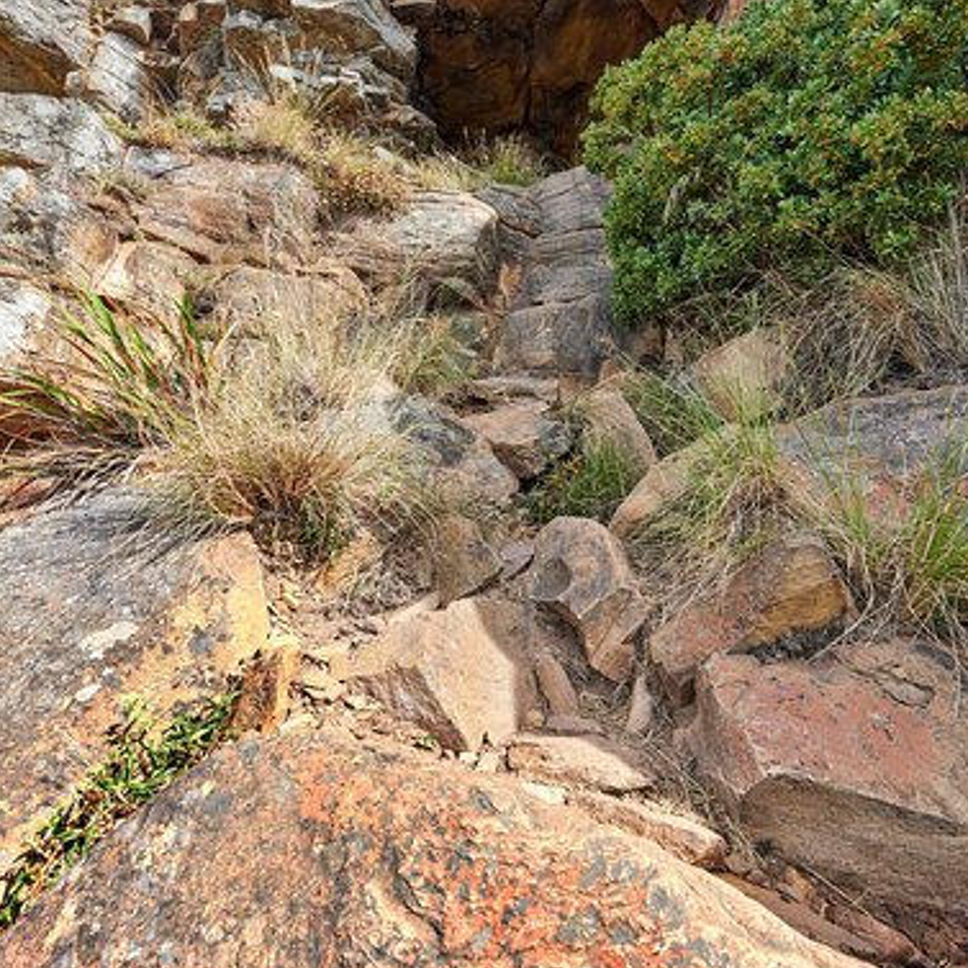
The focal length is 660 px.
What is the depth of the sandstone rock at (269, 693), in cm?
195.8
